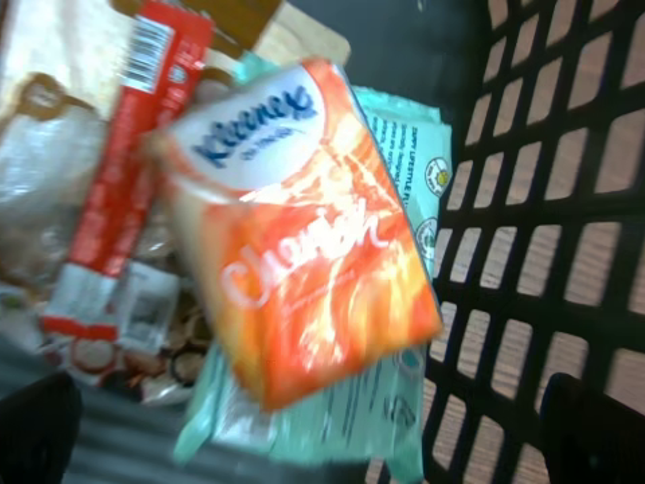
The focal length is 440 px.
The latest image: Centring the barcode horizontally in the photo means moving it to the right.
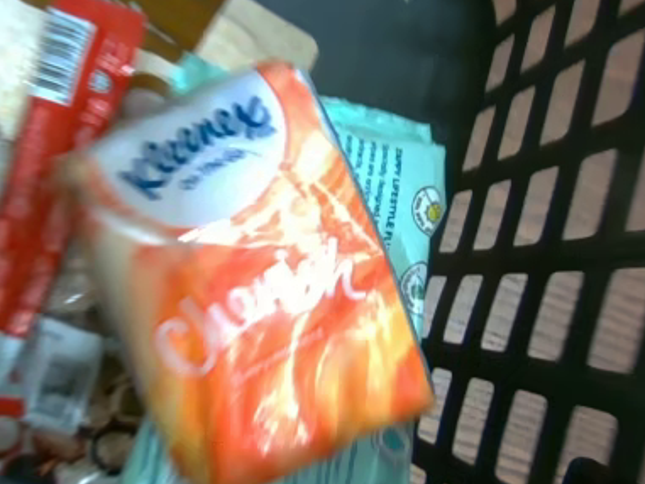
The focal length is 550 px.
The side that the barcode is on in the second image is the left.
